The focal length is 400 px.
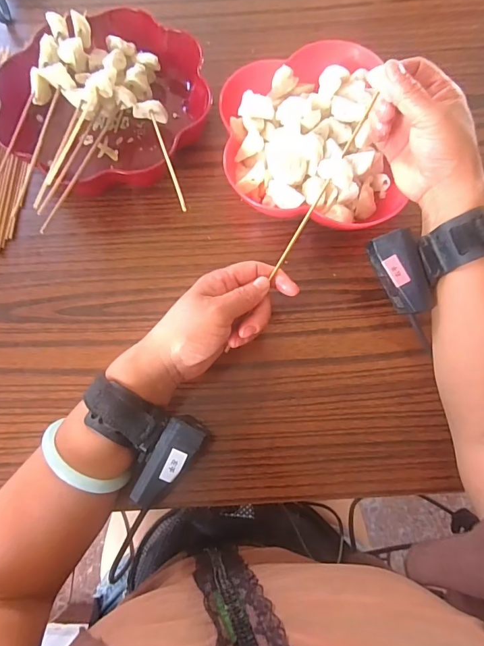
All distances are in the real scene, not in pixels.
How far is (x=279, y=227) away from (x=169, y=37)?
0.238 m

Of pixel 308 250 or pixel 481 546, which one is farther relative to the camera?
pixel 308 250

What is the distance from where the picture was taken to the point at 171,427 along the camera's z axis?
295 mm

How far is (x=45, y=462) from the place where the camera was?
0.272m

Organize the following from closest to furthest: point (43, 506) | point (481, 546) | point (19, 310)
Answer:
point (481, 546), point (43, 506), point (19, 310)

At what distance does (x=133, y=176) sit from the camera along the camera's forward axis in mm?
382

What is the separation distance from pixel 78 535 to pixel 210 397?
0.459 feet

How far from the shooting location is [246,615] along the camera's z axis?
0.692 feet

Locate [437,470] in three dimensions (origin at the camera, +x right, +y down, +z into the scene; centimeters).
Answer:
(15.8, 12.0, 32.9)

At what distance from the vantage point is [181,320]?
293 millimetres

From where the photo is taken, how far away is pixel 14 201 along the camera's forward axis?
401mm

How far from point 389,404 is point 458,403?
54 millimetres

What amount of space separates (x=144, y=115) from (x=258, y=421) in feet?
1.042

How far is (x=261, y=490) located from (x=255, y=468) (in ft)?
0.057

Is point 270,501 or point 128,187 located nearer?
point 270,501

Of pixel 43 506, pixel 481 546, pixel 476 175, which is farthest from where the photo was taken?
pixel 476 175

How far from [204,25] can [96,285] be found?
34.3 centimetres

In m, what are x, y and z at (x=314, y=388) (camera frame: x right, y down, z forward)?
(0.062, 0.057, 0.349)

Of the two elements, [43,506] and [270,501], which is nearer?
[43,506]

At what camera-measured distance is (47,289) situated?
1.230 ft

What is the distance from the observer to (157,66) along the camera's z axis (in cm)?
42.4

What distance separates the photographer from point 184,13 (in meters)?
0.485

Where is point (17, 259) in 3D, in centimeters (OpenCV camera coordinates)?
(-21.6, -6.1, 38.4)
